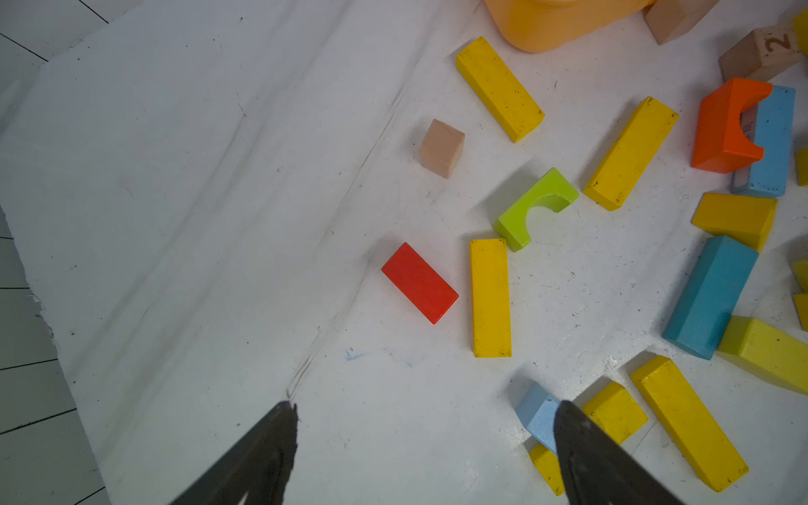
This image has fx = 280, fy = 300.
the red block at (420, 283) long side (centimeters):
5.8
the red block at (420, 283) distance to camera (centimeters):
22.2
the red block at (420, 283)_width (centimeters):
2.9
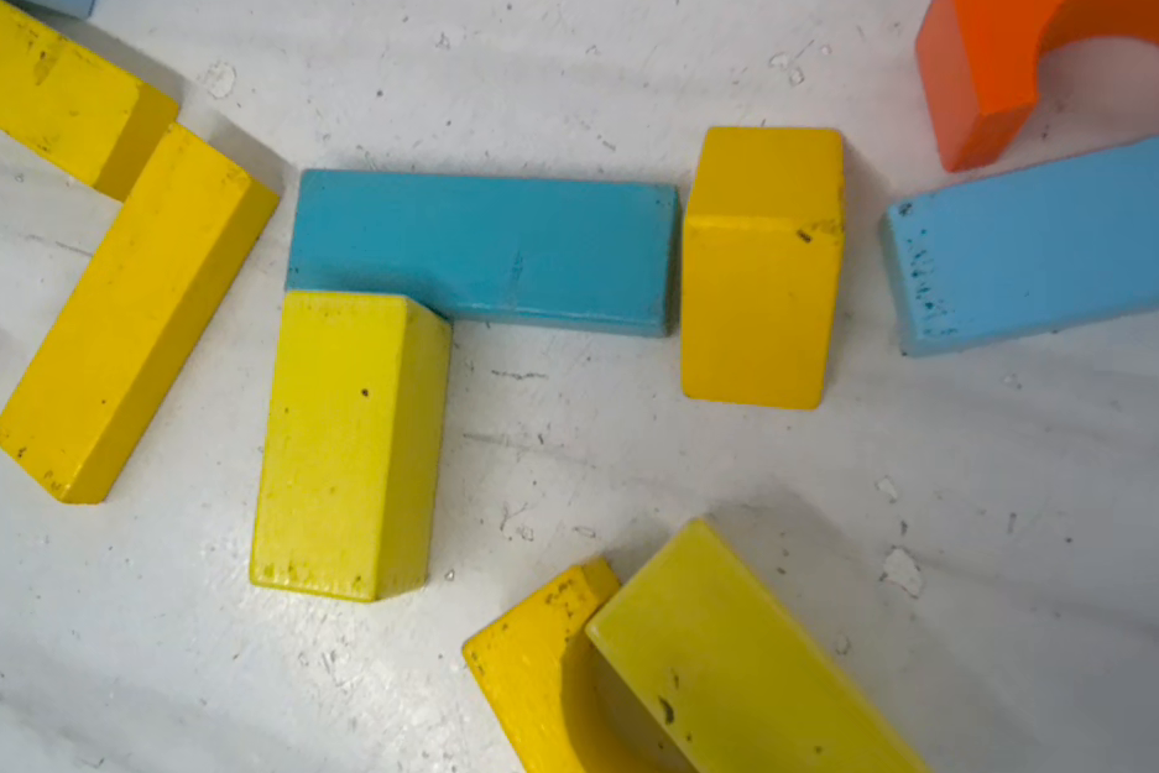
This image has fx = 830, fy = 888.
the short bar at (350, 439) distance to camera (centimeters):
17.2
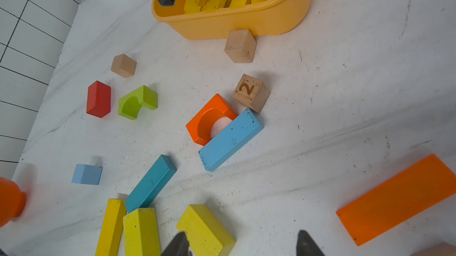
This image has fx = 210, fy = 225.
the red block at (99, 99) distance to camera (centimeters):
40.3
